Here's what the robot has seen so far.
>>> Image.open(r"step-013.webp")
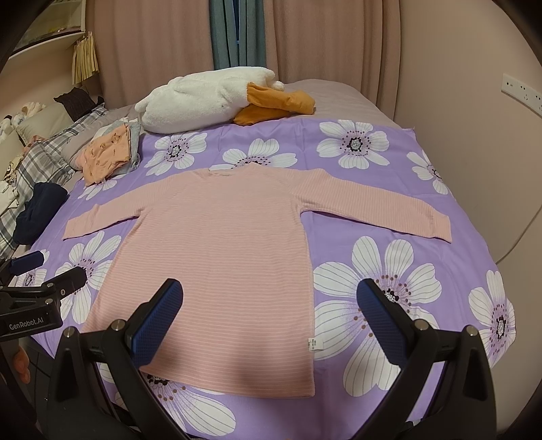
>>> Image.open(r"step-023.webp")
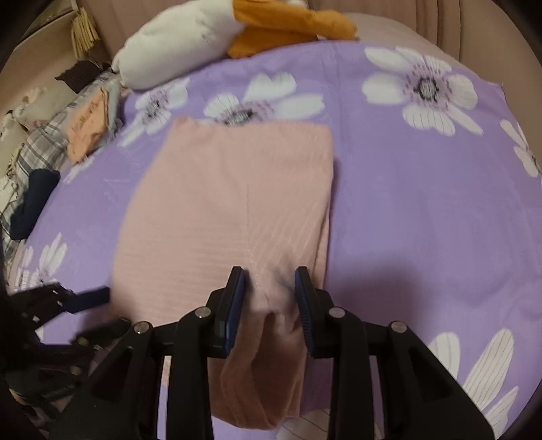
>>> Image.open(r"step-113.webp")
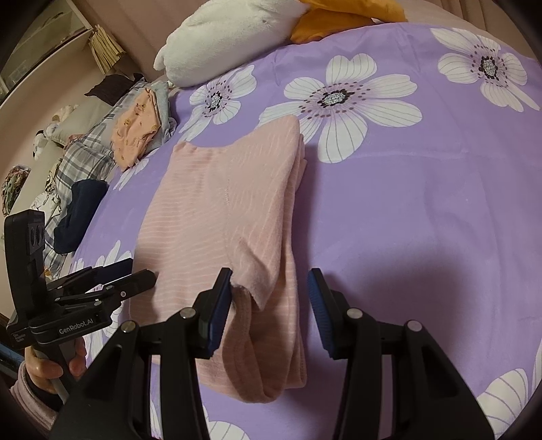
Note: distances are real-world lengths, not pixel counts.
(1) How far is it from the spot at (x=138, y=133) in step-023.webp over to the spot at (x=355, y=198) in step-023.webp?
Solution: Approx. 18.6 inches
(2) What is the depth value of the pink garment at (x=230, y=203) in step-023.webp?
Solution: Approx. 6.0 inches
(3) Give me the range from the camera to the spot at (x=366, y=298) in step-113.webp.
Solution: Approx. 4.5 inches
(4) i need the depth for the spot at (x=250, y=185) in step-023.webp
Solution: Approx. 6.1 inches
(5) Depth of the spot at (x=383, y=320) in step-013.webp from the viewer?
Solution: Approx. 3.0 inches
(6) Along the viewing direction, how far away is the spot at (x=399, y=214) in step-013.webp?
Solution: Approx. 15.0 inches
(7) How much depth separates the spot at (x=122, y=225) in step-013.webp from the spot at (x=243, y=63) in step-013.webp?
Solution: Approx. 24.9 inches
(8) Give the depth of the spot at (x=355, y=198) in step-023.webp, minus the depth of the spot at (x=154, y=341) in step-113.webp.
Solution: 4.0 inches
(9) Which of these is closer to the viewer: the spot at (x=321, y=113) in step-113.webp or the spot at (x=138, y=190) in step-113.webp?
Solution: The spot at (x=321, y=113) in step-113.webp
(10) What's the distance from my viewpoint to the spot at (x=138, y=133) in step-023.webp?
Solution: Approx. 14.9 inches
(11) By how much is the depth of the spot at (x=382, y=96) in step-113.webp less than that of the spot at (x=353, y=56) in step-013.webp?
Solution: 29.3 inches
